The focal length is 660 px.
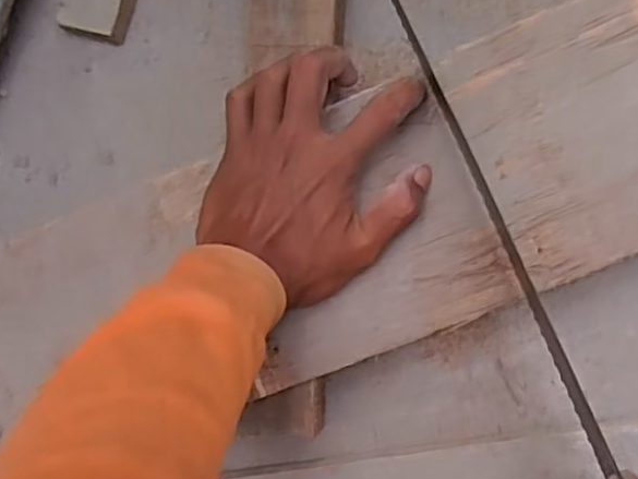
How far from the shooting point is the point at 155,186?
411mm

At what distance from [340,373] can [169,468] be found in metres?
0.22

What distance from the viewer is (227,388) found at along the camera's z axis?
0.27 metres

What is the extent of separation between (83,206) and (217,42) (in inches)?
5.65

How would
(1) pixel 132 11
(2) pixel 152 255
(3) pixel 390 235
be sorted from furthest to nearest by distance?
1. (1) pixel 132 11
2. (2) pixel 152 255
3. (3) pixel 390 235

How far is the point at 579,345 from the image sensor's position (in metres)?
0.40

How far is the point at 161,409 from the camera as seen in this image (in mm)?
231

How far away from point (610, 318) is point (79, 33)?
15.84 inches

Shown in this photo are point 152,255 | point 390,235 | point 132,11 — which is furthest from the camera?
point 132,11

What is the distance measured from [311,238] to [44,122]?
0.786 ft

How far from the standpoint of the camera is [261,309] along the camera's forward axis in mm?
317

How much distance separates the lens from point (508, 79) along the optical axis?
37.6cm

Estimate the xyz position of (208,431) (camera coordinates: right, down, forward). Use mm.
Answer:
(-40, 70, 240)

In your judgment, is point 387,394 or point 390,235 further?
point 387,394

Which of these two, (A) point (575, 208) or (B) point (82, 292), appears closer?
(A) point (575, 208)

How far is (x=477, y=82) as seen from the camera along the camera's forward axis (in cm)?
37.8

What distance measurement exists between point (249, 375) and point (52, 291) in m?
0.19

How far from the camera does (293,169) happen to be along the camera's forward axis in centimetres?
35.8

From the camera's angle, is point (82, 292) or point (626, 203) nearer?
point (626, 203)

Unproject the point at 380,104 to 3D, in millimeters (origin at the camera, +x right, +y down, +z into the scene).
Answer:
(32, -71, 350)

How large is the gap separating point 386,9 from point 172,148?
6.76 inches

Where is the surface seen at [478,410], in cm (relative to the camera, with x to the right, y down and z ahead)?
(10.1, 10.8, 40.8)

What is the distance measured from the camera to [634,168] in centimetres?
36.2
